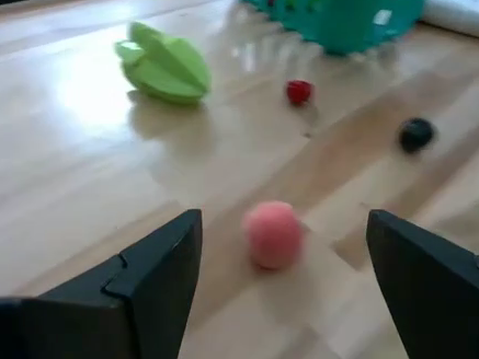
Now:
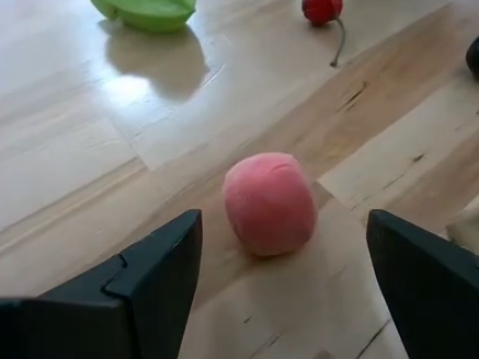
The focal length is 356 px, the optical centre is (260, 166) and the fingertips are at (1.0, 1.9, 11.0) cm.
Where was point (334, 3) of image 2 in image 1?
[307, 91]
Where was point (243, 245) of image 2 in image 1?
[253, 263]
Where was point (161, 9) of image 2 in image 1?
[183, 89]
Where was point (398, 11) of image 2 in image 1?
[352, 94]
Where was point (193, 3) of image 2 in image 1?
[208, 87]
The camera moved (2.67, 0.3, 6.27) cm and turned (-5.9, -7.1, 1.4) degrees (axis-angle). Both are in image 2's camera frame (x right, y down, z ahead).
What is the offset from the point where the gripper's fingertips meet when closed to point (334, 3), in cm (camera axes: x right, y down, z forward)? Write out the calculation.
Same point in image 1: (307, 91)
Lens distortion: small
Corrected for the turn = (307, 91) rotated by (5.9, 7.1, -1.4) degrees = (352, 48)
Shift in y = 48 − 3 = 45 px
Pixels from centre = 48 − 166 = -118 px
Depth = (focal length × move down − pixels from centre × move ahead) / shift = (356 × 0.3 − (-118) × 6.27) / 45 = (106.8 − (-739.86)) / 45 = 846.66 / 45 = 18.8 cm
Right of the camera = (x − centre x) × depth / focal length = (334 − 260) × 18.8 / 356 = 3.9 cm
Down from the camera = (y − centre y) × depth / focal length = (3 − 166) × 18.8 / 356 = -8.6 cm
Offset = (right, down, depth) − fingertips = (3.9, -8.6, 18.8) − (1.0, 1.9, 11.0) = (2.9, -10.5, 7.8) cm
Between the fingers? no
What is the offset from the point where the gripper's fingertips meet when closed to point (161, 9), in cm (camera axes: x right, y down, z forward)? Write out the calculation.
Same point in image 1: (183, 89)
Lens distortion: small
Corrected for the turn = (183, 89) rotated by (5.9, 7.1, -1.4) degrees = (224, 53)
Shift in x = 224 − 161 = 63 px
Pixels from centre = 224 − 260 = -36 px
Depth = (focal length × move right − pixels from centre × move ahead) / shift = (356 × 2.67 − (-36) × 6.27) / 63 = (950.52 − (-225.72)) / 63 = 1176.24 / 63 = 18.7 cm
Right of the camera = (x − centre x) × depth / focal length = (161 − 260) × 18.7 / 356 = -5.2 cm
Down from the camera = (y − centre y) × depth / focal length = (9 − 166) × 18.7 / 356 = -8.2 cm
Offset = (right, down, depth) − fingertips = (-5.2, -8.2, 18.7) − (1.0, 1.9, 11.0) = (-6.2, -10.1, 7.7) cm
Between the fingers? no
